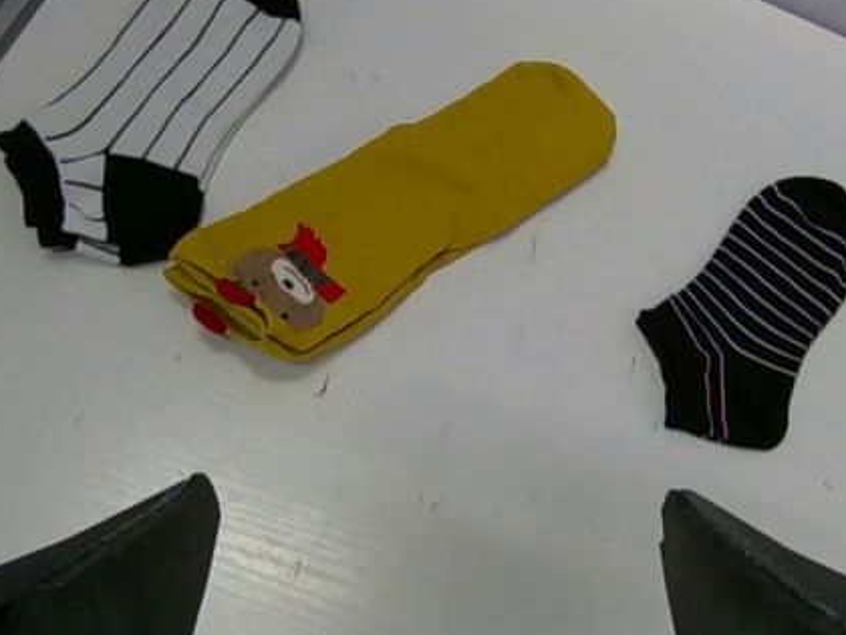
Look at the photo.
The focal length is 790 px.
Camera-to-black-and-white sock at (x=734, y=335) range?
~44.6 cm

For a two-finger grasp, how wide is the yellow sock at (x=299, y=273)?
~8.0 cm

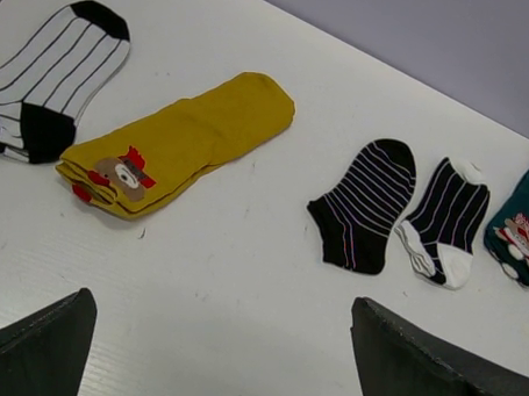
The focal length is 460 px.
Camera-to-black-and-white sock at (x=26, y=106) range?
~40.7 cm

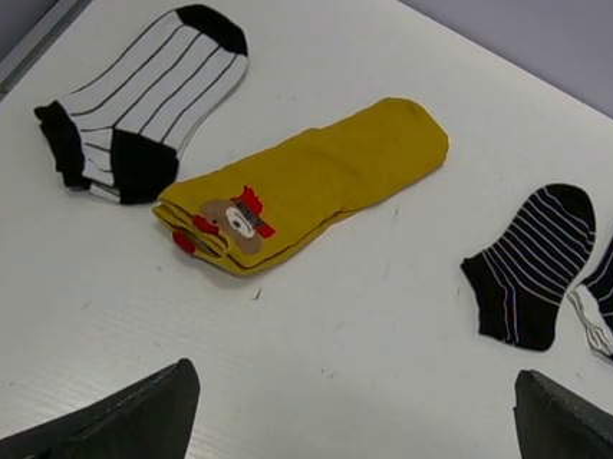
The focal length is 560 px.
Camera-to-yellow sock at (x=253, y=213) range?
~42.2 cm

